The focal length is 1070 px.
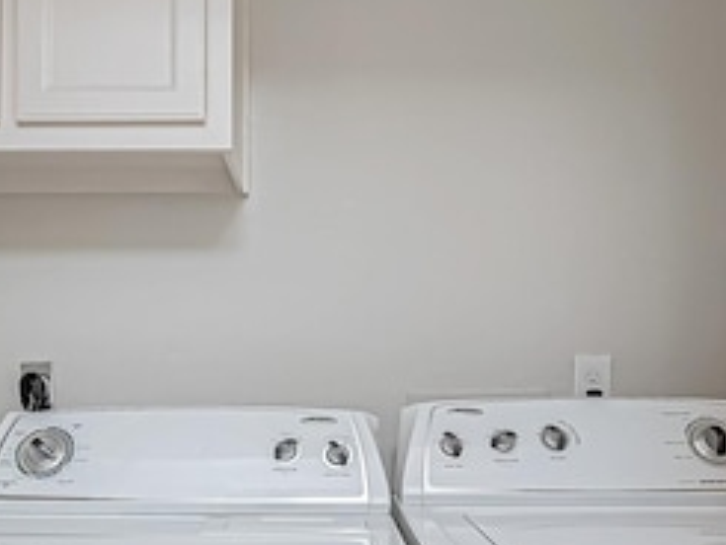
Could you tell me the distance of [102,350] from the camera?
7.35 feet

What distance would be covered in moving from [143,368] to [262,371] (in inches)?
9.9

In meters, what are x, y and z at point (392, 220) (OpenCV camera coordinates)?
(0.06, -0.11, 2.30)

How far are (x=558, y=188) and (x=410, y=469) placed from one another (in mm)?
739

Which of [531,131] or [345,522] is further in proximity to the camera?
[531,131]

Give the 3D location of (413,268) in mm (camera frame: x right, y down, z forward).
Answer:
(104, -6, 2294)

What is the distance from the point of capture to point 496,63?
2.34 m

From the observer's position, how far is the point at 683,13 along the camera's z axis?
237 centimetres

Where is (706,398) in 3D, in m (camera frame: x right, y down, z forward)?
(0.72, 0.27, 2.28)

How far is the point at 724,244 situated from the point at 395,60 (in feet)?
2.62

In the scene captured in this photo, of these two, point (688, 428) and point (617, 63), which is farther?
point (617, 63)

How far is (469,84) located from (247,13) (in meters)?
0.49

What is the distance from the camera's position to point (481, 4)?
2.34 meters

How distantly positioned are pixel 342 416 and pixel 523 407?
338 millimetres

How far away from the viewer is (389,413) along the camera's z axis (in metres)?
2.26

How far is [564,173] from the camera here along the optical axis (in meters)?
2.32

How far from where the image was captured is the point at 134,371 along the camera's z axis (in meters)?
2.24

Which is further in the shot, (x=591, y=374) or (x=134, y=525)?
(x=591, y=374)

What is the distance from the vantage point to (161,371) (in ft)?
7.35

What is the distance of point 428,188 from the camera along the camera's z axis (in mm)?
2310

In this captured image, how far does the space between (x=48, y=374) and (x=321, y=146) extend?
0.76 metres
